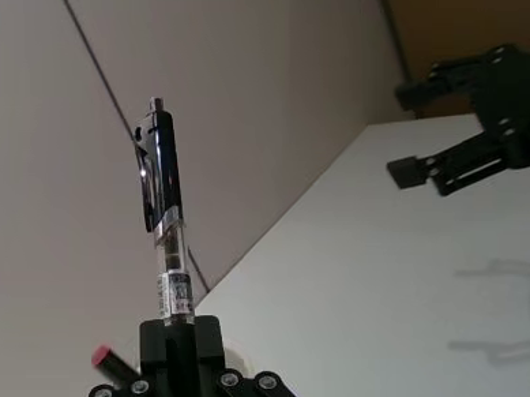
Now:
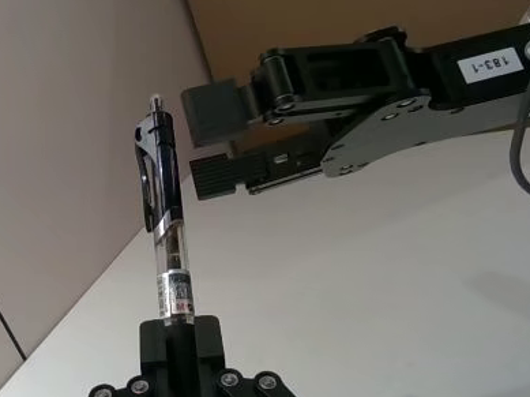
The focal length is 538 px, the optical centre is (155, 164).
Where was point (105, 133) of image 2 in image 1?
[281, 94]
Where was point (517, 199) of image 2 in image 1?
out of view
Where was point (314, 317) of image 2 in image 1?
[498, 288]
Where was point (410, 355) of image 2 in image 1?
out of view
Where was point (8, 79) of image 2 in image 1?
[195, 42]
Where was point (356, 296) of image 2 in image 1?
out of view
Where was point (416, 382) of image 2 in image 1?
out of view
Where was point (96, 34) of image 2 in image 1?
out of view
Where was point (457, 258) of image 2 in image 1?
out of view
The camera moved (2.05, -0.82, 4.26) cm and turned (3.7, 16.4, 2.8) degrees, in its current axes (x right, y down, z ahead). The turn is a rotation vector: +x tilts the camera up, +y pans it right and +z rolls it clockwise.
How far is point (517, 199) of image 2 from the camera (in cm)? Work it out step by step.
Match in image 1: out of view, so can't triangulate
Depth by eye ≈ 54.6 cm
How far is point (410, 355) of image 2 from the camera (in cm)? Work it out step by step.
Match in image 1: out of view, so can't triangulate
Depth by eye ≈ 41.1 cm
